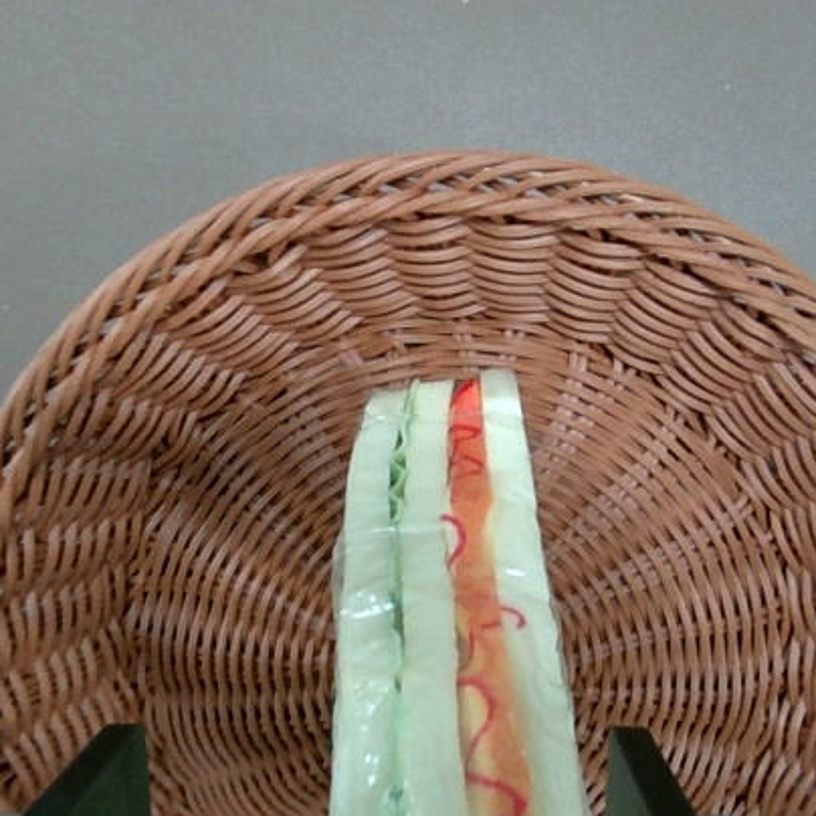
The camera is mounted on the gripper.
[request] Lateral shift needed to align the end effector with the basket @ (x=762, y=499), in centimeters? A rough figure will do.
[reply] 11 cm to the right
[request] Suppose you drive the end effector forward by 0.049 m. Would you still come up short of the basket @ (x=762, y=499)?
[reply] yes
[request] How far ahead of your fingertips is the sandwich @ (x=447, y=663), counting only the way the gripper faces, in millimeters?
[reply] 8 mm
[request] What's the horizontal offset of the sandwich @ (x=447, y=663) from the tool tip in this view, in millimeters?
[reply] 13 mm to the right
